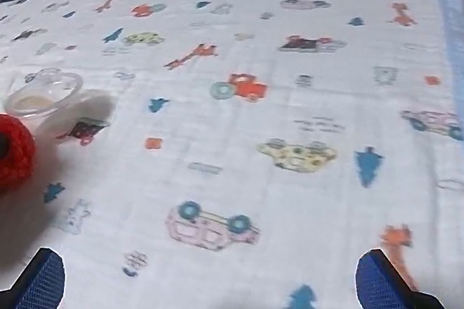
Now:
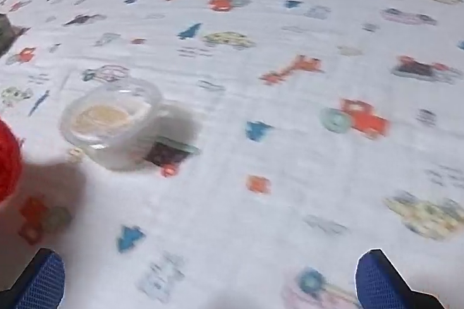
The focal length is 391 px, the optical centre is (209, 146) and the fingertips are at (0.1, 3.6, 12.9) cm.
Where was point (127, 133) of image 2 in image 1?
[52, 114]
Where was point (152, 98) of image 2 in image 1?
[74, 88]
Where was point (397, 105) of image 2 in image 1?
[279, 73]
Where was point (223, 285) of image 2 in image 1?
[120, 218]
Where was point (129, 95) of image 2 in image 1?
[55, 86]
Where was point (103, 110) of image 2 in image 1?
[33, 100]
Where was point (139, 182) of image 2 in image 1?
[61, 151]
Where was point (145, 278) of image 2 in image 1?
[62, 219]
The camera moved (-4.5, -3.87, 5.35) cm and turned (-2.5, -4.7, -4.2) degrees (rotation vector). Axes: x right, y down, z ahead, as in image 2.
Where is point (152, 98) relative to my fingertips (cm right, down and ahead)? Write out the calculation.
In image 1: (74, 88)
Lens distortion: too large to triangulate
Depth by eye ~ 26.1 cm
Right of the camera = (x - centre x) * depth / focal length = (152 - 209) * 26.1 / 391 = -3.8 cm
Down from the camera = (y - centre y) * depth / focal length = (98 - 146) * 26.1 / 391 = -3.2 cm
From the fingertips = (right, down, depth) - fingertips = (-3.8, -3.2, 26.1) - (0.1, 3.6, 12.9) = (-3.9, -6.8, 13.2) cm
If I closed now, would that point be between the fingertips? no
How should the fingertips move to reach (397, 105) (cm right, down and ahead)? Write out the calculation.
In image 1: (279, 73)
Lens distortion: too large to triangulate
Depth by eye ~ 25.0 cm
Right of the camera ~ 13.2 cm
Down from the camera ~ -2.9 cm
From the fingertips = (right, down, depth) - fingertips = (13.2, -2.9, 25.0) - (0.1, 3.6, 12.9) = (13.1, -6.5, 12.1) cm
If I closed now, would that point be between the fingertips? no
